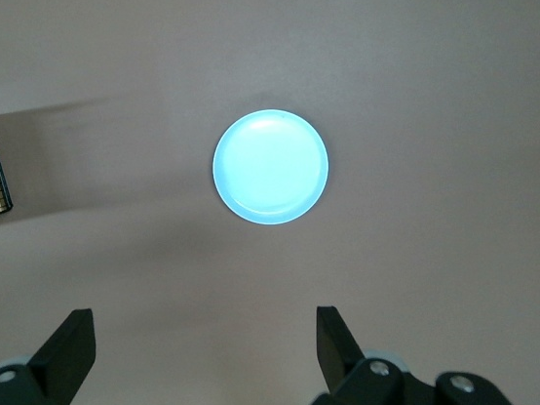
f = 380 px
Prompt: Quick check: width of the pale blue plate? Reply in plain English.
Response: The pale blue plate is roughly 18.7 centimetres across.

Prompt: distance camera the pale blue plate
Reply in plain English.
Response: As far as I can tell, the pale blue plate is 61.4 centimetres from the camera.

